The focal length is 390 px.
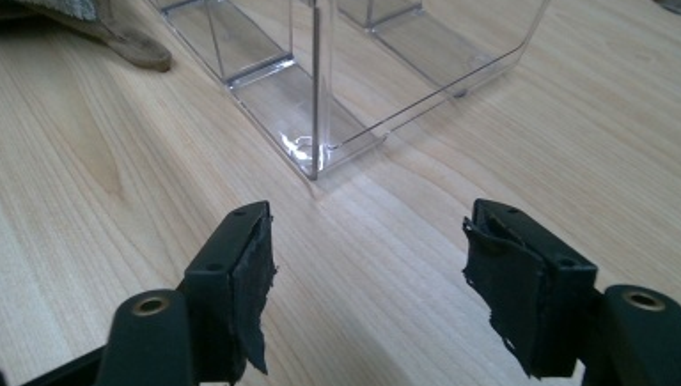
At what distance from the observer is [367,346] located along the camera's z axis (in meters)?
0.13

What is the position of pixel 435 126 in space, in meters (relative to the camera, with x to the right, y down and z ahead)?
(0.049, -0.034, 0.198)

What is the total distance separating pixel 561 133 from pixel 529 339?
0.531ft

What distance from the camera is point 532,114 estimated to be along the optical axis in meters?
0.21

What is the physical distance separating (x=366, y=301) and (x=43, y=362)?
0.11 metres

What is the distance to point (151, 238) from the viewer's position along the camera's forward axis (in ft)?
0.49

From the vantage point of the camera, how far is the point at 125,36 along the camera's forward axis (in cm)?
21.8

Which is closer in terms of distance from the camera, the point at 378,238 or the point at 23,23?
the point at 378,238

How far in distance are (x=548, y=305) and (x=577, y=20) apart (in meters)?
0.27

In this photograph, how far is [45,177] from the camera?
0.16 m

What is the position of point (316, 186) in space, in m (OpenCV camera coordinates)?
(-0.011, -0.003, 0.171)

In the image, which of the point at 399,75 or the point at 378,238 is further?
the point at 399,75

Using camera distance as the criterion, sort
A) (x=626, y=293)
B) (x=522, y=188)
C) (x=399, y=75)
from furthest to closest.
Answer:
(x=399, y=75), (x=522, y=188), (x=626, y=293)

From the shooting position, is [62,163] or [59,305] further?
[62,163]

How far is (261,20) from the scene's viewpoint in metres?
0.24

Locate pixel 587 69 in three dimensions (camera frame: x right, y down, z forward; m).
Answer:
(0.151, -0.075, 0.235)

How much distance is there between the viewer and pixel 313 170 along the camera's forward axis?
0.18 meters

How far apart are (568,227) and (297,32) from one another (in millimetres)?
182

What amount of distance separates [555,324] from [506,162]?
0.13 meters

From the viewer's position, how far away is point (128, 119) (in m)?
0.18

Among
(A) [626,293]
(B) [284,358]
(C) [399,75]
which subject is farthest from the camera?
(C) [399,75]

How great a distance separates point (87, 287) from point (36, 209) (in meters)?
0.04

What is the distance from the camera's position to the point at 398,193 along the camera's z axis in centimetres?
17.2
